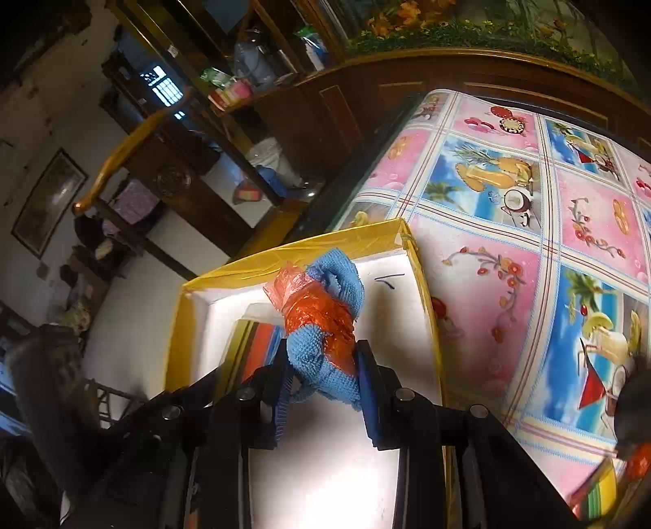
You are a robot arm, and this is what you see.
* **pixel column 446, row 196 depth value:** 22.2 cm.
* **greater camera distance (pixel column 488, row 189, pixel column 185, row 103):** Pixel column 185, row 103.
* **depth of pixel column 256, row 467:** 16.3 cm.
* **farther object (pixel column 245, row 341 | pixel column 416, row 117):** Pixel column 416, row 117.
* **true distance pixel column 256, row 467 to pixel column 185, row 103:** 80.3 cm.
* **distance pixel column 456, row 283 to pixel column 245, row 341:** 16.8 cm.
